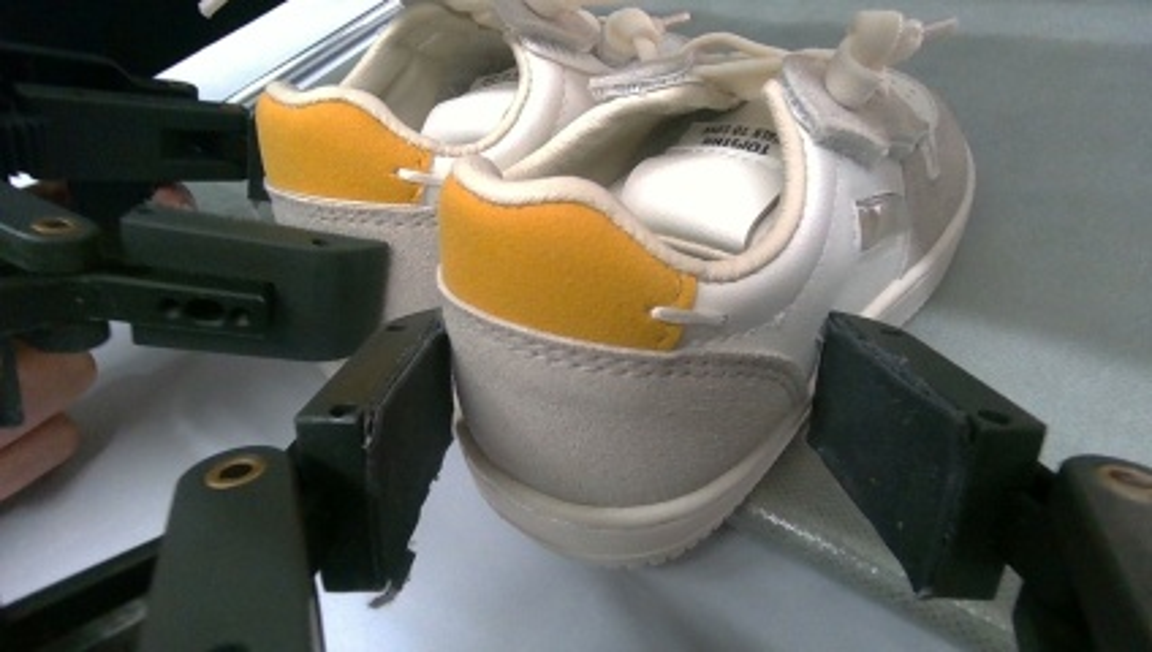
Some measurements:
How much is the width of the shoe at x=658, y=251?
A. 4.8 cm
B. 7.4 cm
B. 7.4 cm
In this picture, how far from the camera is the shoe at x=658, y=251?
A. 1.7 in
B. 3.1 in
B. 3.1 in
